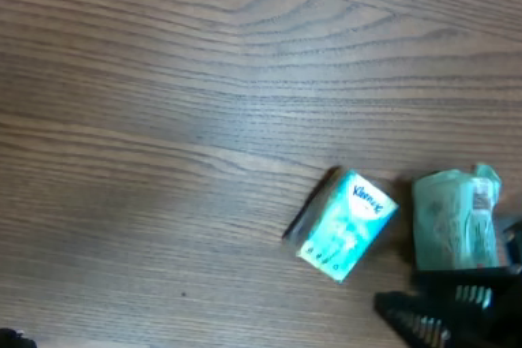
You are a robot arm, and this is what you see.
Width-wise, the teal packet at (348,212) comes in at 7.3 cm.
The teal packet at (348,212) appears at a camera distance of 32.4 cm.
